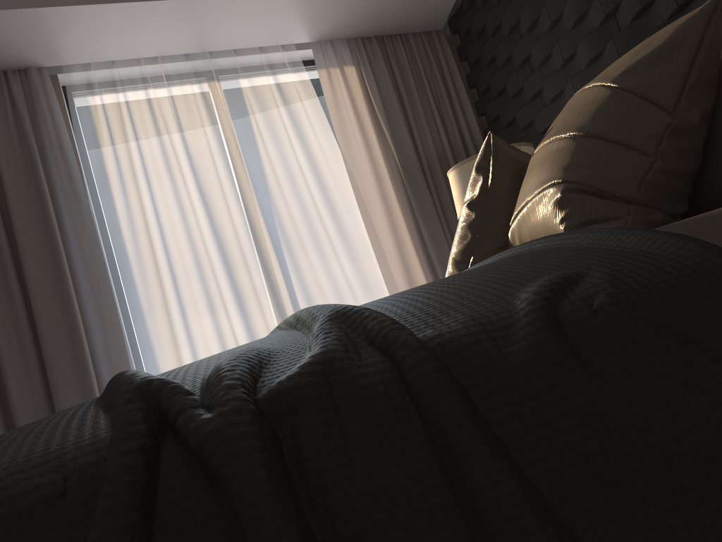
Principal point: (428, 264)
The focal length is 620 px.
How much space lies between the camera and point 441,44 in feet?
14.3

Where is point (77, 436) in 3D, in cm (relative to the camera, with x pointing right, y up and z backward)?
(-21, -10, -38)

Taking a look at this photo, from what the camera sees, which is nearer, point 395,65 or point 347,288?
point 347,288

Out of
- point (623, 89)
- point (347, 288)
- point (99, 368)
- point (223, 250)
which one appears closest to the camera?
point (623, 89)

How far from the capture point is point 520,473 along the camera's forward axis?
13.5 inches

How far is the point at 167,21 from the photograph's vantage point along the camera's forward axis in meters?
3.27

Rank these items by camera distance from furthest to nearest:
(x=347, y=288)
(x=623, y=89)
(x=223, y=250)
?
1. (x=347, y=288)
2. (x=223, y=250)
3. (x=623, y=89)

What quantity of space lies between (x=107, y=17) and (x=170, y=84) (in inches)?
21.0

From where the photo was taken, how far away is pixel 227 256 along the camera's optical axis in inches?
138

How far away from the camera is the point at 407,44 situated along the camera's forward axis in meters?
4.25

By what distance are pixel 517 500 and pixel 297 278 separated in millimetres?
3456

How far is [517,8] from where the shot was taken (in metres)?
3.32

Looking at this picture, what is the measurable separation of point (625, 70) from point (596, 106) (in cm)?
9

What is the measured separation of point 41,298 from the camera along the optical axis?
9.96 feet

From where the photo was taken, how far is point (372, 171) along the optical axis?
3.94 metres

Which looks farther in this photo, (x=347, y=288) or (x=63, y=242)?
(x=347, y=288)

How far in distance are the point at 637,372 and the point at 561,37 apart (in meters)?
2.94

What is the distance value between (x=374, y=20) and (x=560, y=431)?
3940 millimetres

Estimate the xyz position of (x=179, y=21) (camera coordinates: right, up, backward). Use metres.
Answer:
(-1.33, 1.29, -3.30)

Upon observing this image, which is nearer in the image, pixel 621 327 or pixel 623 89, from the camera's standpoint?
pixel 621 327

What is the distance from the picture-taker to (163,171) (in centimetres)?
350

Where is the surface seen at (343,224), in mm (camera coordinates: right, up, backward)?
(-526, 246, -3817)

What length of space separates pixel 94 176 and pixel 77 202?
7.2 inches
